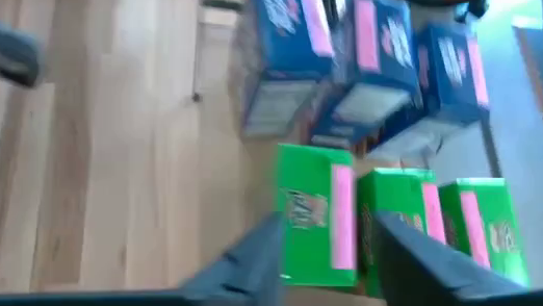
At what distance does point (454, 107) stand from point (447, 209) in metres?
0.067

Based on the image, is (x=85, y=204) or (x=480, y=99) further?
(x=85, y=204)

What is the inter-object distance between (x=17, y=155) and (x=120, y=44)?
0.179m

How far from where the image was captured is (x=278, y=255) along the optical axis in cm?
8.2

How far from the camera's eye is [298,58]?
0.196 meters

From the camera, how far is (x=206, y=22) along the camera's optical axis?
50.0cm

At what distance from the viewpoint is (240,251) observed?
74 mm

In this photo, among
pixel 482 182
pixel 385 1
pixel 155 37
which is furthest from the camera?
pixel 155 37

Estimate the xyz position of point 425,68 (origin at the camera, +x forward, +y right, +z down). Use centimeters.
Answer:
(22.2, 10.5, -5.8)

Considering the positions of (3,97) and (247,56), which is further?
(3,97)

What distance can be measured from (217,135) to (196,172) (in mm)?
57

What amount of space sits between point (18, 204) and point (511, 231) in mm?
453

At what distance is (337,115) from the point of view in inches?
9.68

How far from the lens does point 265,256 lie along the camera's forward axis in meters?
0.072

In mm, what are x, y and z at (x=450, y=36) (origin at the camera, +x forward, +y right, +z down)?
(224, 123, -80)

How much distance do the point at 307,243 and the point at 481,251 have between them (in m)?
0.105

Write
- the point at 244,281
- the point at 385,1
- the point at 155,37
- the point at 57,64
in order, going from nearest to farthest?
1. the point at 244,281
2. the point at 385,1
3. the point at 57,64
4. the point at 155,37

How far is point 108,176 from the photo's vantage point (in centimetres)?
40.6

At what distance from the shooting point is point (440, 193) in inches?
7.95

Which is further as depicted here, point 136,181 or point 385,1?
point 136,181

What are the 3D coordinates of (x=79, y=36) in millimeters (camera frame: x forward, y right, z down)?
(450, -241, -146)

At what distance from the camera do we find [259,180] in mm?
447

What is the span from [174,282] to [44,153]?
0.205 metres
